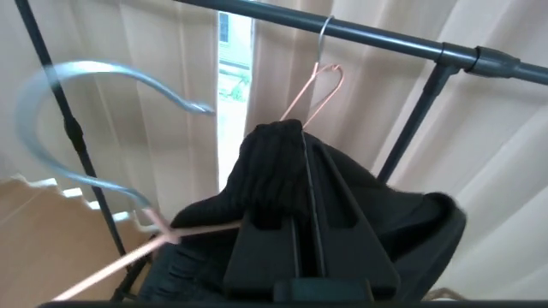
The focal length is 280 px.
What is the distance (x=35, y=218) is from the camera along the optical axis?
1.255m

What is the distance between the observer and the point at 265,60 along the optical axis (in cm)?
59.4

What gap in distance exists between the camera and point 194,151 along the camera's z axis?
84.0cm

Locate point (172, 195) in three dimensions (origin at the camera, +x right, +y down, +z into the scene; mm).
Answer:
(-376, 161, 1046)

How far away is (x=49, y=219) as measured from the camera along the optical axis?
4.155ft

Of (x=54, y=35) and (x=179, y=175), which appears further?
(x=179, y=175)

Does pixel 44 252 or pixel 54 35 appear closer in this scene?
pixel 54 35

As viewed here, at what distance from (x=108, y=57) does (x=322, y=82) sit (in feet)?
1.627

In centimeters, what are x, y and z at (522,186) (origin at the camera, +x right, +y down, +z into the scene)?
(64.3, 8.5, 69.7)

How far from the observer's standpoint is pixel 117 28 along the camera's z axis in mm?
578

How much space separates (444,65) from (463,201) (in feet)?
1.967

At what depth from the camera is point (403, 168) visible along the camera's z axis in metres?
0.760

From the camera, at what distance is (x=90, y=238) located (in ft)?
4.054

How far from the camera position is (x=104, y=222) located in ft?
4.273

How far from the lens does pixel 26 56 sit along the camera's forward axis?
2.218 feet

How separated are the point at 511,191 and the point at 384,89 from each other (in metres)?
0.476

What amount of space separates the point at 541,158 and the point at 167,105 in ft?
3.029

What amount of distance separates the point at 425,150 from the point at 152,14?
69.9 cm

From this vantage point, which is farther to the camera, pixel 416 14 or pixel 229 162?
pixel 229 162

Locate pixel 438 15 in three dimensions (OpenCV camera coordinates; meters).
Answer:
(0.278, -0.228, 0.455)

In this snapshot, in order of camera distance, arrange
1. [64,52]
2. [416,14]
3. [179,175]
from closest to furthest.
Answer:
1. [416,14]
2. [64,52]
3. [179,175]

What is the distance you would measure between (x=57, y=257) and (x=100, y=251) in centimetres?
16.0

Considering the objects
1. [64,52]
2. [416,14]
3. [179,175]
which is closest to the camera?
[416,14]
